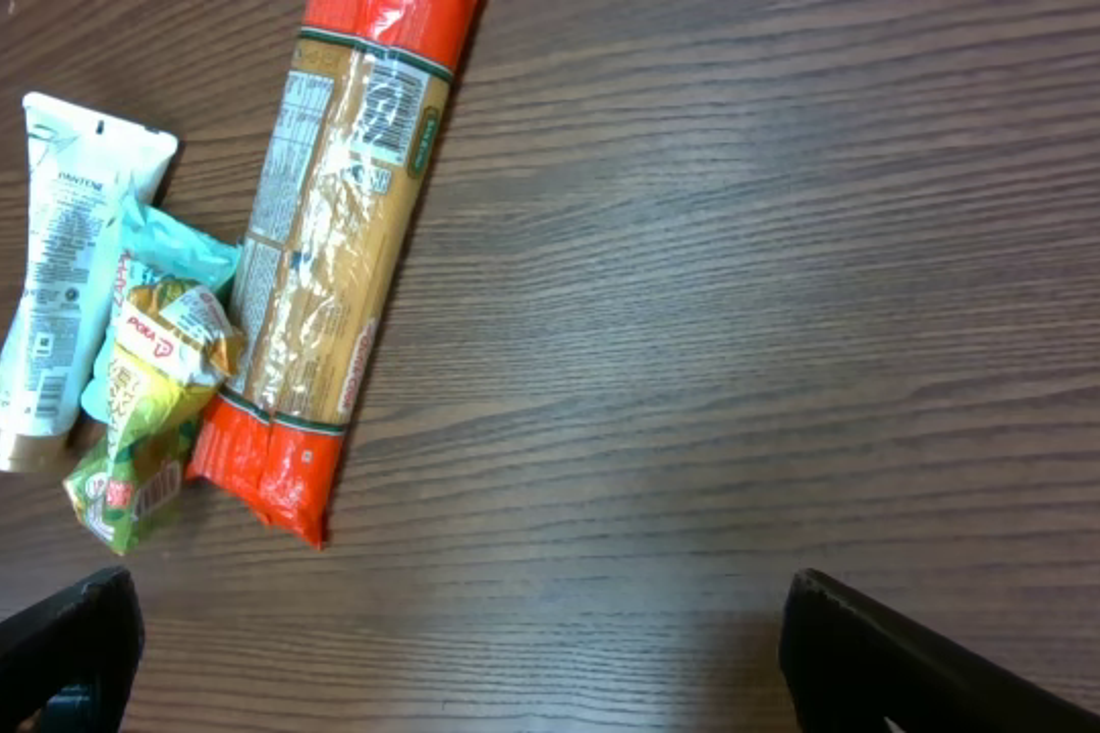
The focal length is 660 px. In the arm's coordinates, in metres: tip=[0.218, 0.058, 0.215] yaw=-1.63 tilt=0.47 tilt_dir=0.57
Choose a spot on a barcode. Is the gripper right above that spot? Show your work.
Barcode: at (394, 92)
Going straight down, the gripper lands at: (601, 414)
Offset right in the image ≈ -0.092 m
Offset up in the image ≈ 0.148 m
Image right, in the arm's axes = (cos(yaw), sin(yaw)) = (cos(-1.63), sin(-1.63)) = (-0.059, -0.998)
Image up, in the arm's axes = (-sin(yaw), cos(yaw)) = (0.998, -0.059)
Move = offset right · image right + offset up · image up = -0.092 · (-0.059, -0.998) + 0.148 · (0.998, -0.059) = (0.153, 0.083) m
Goal = tip + move = (0.218, 0.058) + (0.153, 0.083) = (0.371, 0.141) m
Length of the move = √(0.153² + 0.083²) = 0.174 m
Lined up (within 0.02 m)? 0.174 ≥ 0.02, so no
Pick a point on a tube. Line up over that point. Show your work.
Tube: at (100, 155)
Going straight down, the gripper lands at: (601, 414)
Offset right in the image ≈ -0.264 m
Offset up in the image ≈ 0.134 m
Image right, in the arm's axes = (cos(yaw), sin(yaw)) = (cos(-1.63), sin(-1.63)) = (-0.059, -0.998)
Image up, in the arm's axes = (-sin(yaw), cos(yaw)) = (0.998, -0.059)
Move = offset right · image right + offset up · image up = -0.264 · (-0.059, -0.998) + 0.134 · (0.998, -0.059) = (0.149, 0.256) m
Goal = tip + move = (0.218, 0.058) + (0.149, 0.256) = (0.367, 0.314) m
Length of the move = √(0.149² + 0.256²) = 0.296 m
Lined up to begin with (within 0.02 m)? 0.296 ≥ 0.02, so no
